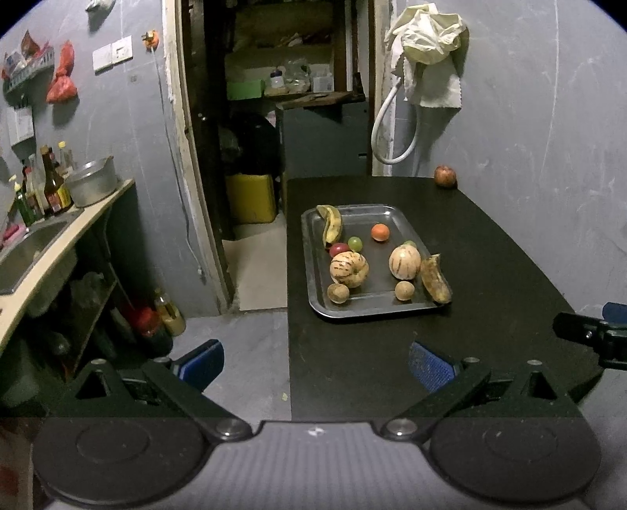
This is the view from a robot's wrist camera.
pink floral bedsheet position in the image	no pink floral bedsheet in this image
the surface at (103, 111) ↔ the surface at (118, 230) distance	20.2 inches
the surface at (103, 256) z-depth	38.1 inches
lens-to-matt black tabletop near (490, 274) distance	17.7 inches
